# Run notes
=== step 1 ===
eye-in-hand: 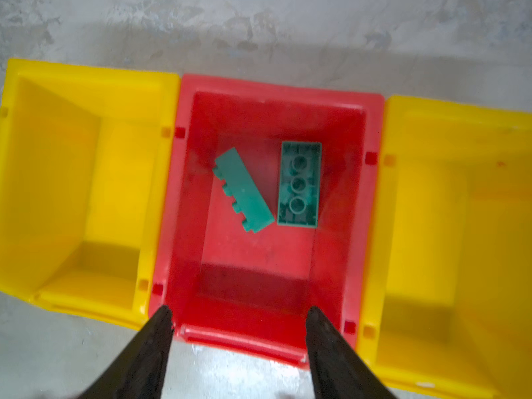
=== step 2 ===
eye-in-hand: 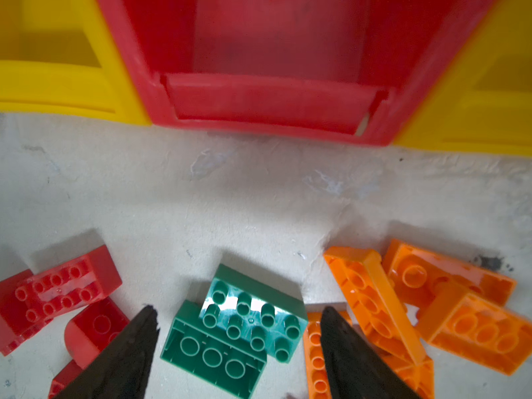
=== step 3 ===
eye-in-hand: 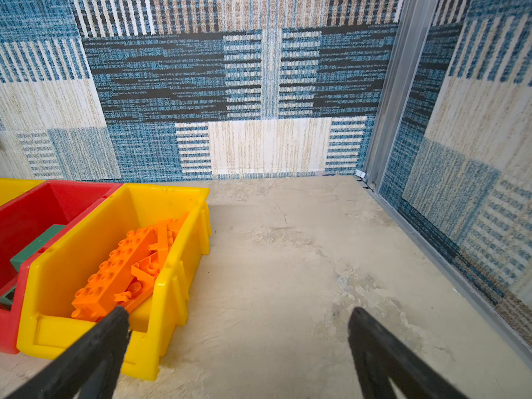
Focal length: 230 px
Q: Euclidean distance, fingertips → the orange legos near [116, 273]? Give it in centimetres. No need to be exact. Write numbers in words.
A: seventeen centimetres
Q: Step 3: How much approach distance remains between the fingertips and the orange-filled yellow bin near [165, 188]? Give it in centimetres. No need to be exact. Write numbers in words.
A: twenty centimetres
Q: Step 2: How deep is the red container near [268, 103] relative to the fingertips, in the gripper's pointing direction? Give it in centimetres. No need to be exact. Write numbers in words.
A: five centimetres
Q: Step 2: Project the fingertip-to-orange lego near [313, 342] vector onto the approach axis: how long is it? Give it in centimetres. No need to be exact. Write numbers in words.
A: three centimetres
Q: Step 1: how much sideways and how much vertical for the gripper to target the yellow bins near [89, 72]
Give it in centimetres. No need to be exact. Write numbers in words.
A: left: nine centimetres and up: nine centimetres
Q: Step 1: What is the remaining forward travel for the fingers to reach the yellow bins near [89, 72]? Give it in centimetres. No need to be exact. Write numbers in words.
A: ten centimetres
